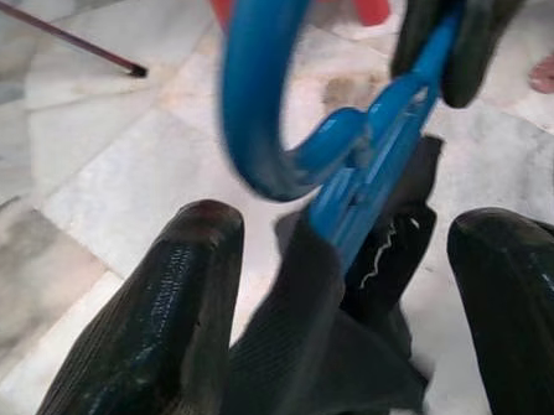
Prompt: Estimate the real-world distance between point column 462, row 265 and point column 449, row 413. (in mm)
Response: 761 millimeters

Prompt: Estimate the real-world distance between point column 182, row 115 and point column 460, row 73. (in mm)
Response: 928 millimeters

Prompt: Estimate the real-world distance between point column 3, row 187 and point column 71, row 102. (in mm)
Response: 233 millimeters

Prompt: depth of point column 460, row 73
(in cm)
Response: 15.7 centimeters

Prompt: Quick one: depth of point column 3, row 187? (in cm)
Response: 112.5 centimeters

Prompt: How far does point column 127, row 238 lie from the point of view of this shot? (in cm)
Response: 100.6 centimeters

